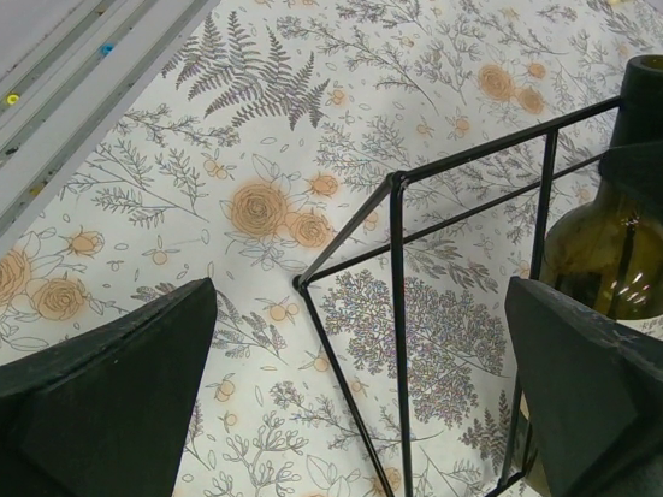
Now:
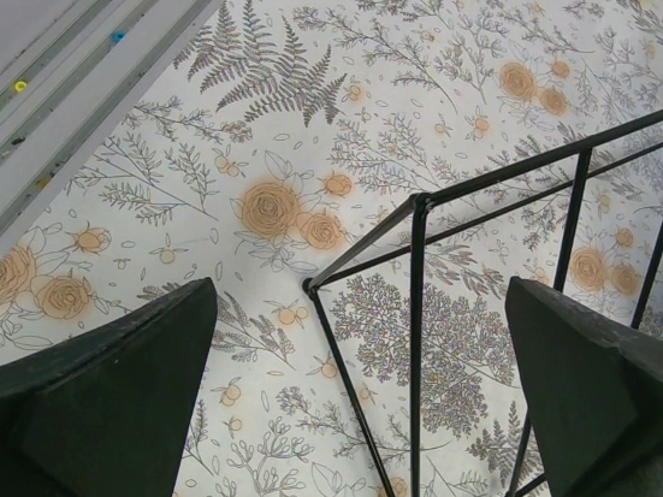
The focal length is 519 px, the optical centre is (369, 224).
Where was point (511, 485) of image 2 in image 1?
[504, 472]
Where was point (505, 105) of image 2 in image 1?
[485, 105]
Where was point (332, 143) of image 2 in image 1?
[318, 146]
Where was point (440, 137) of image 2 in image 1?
[423, 138]
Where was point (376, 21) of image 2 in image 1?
[356, 28]
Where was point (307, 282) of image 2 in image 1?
[296, 279]
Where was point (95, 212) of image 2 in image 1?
[88, 216]
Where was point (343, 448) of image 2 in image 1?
[337, 440]
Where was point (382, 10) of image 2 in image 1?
[362, 18]
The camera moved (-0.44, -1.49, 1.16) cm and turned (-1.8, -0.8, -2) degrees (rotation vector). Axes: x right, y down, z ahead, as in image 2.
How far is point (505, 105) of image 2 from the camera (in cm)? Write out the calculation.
Same point in image 1: (485, 105)
Lens distortion: small
Corrected for the turn = (485, 105) rotated by (1.8, 0.8, 2) degrees = (498, 92)
Disparity in y = 92 - 105 = -13 px
Pixels from centre = 92 - 224 = -132 px
Depth = (focal length * move down - pixels from centre * move ahead) / disparity = (519 * (-1.49) - (-132) * 1.16) / (-13) = (-773.31 - (-153.12)) / (-13) = -620.19 / (-13) = 47.7 cm
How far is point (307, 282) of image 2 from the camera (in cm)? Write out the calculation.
Same point in image 1: (296, 279)
Lens distortion: small
Corrected for the turn = (296, 279) rotated by (1.8, 0.8, 2) degrees = (302, 260)
Disparity in y = 260 - 282 = -22 px
Pixels from centre = 260 - 224 = 36 px
Depth = (focal length * move down - pixels from centre * move ahead) / disparity = (519 * (-1.49) - 36 * 1.16) / (-22) = (-773.31 - 41.76) / (-22) = -815.07 / (-22) = 37.0 cm
